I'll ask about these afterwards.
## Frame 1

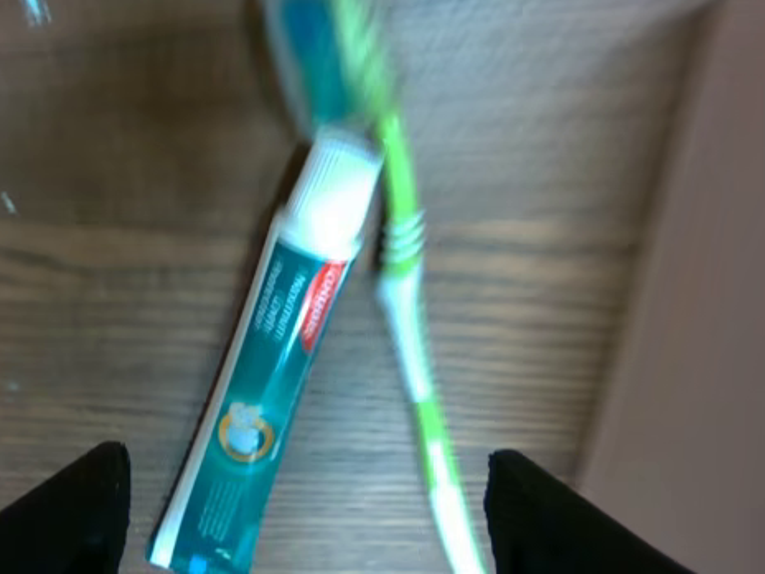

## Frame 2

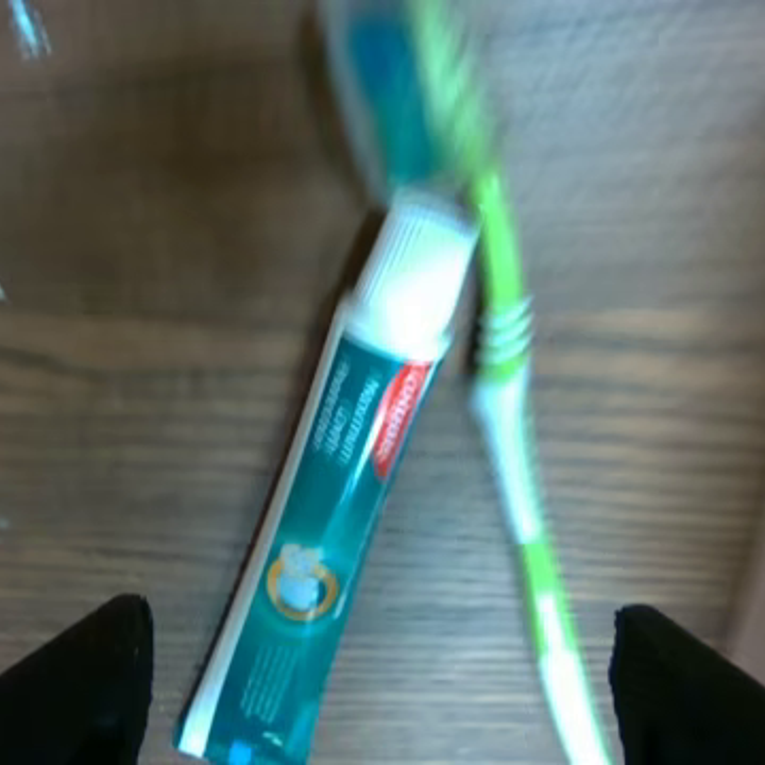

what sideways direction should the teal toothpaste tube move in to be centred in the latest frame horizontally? right
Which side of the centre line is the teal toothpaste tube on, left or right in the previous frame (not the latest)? left
